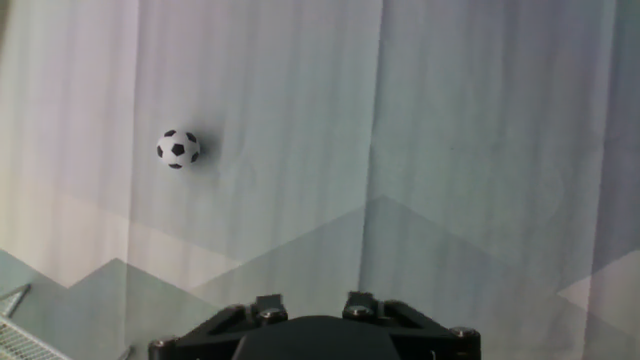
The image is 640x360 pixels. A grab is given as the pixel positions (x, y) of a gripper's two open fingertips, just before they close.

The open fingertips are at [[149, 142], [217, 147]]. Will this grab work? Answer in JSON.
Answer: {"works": true}

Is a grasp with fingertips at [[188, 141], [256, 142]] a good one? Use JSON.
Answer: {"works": false, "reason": "finger_hits_object"}

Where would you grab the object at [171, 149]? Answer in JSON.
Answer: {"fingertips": [[183, 119], [183, 179]]}

